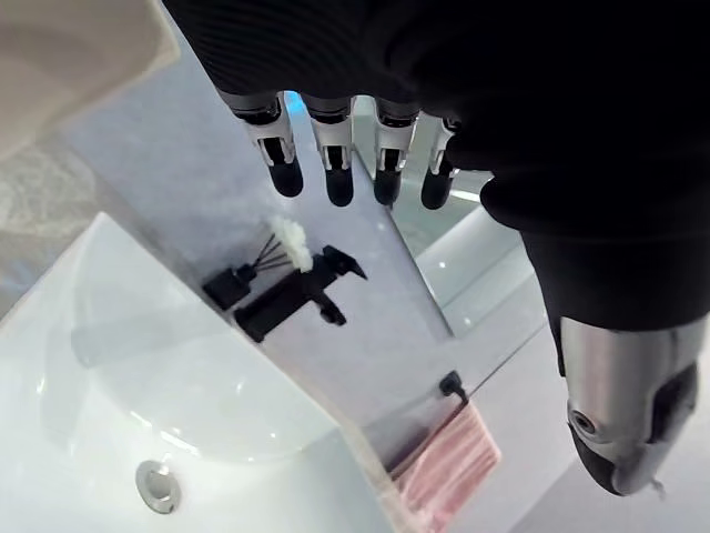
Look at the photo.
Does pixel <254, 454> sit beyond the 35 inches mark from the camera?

no

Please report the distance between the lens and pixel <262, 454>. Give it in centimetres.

59.9 centimetres

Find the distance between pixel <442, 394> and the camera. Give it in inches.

37.8 inches

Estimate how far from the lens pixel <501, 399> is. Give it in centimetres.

100.5 centimetres

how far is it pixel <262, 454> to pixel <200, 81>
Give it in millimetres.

607 millimetres

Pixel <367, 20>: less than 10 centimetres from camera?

yes

